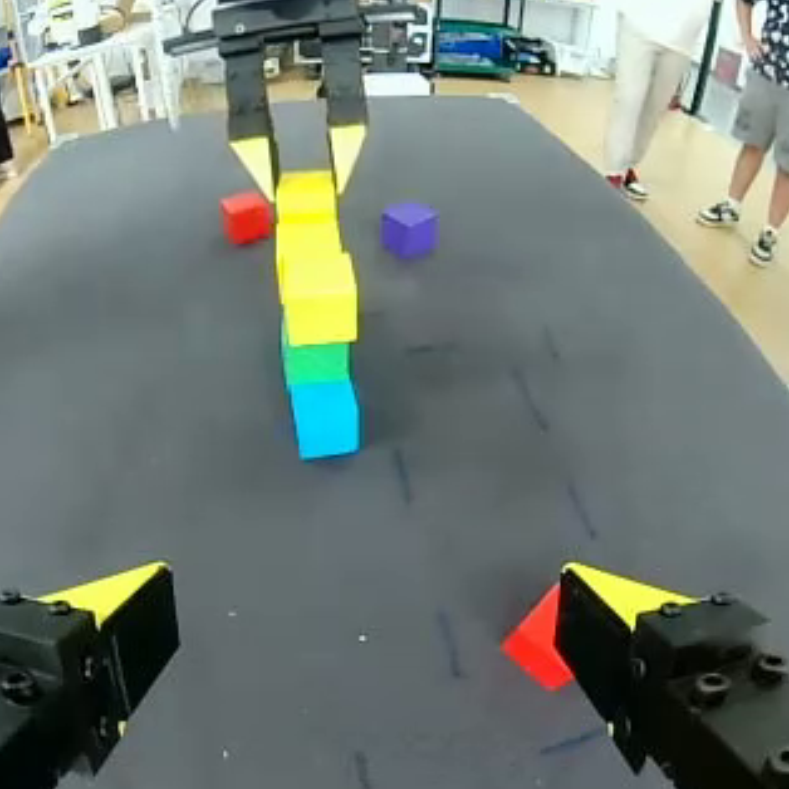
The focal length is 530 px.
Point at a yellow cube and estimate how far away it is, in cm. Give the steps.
Location: (315, 290)
Edges: (316, 257), (323, 342)
Size in the image = √((323 − 316)² + (342 − 257)²) = 85 px
True size ≈ 3.8 cm
Distance from the camera = focal length × true size / size in the image = 530 × 3.8 / 85 = 23.7 cm
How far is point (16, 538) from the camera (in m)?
0.224
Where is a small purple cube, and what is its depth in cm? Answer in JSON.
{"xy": [405, 222], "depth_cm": 37.6}
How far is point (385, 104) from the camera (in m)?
0.676
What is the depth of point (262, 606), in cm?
21.2
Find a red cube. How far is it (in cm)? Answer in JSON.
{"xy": [250, 217], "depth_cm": 39.5}
